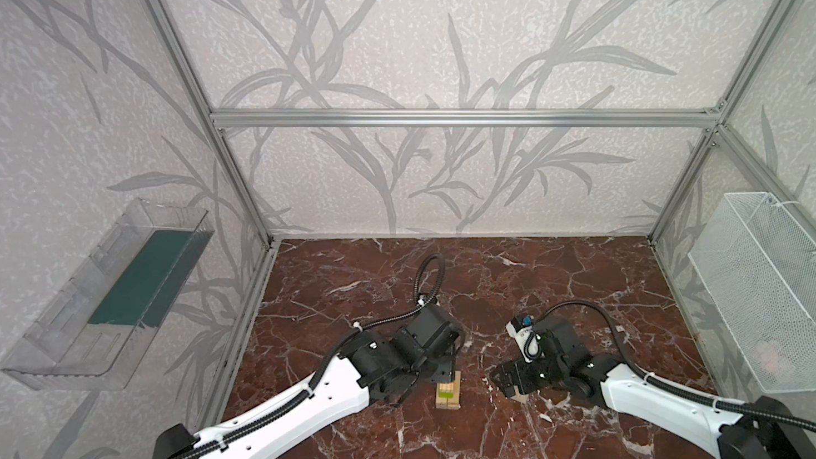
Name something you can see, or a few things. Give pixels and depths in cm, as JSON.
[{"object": "plain wooden block", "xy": [442, 403], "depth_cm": 88.4}, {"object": "white wire mesh basket", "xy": [792, 318], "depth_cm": 64.8}]
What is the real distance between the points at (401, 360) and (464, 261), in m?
0.690
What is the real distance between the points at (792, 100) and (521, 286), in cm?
68.3
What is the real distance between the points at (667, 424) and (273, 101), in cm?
100.3
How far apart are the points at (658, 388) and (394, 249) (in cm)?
83.3
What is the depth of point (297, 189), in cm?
114.6
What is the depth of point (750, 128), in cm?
90.8
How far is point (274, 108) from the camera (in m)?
0.963
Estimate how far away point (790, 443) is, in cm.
44.5
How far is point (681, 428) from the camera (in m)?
0.517
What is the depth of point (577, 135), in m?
1.035
